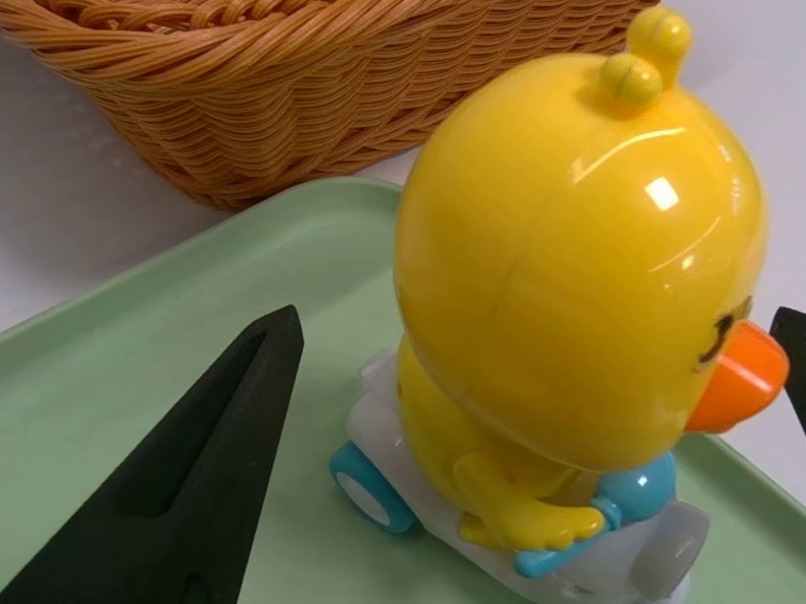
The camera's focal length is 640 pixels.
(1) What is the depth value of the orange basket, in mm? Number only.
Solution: 149
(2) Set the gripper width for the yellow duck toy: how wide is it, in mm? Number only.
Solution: 54
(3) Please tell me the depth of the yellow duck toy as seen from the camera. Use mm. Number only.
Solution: 73
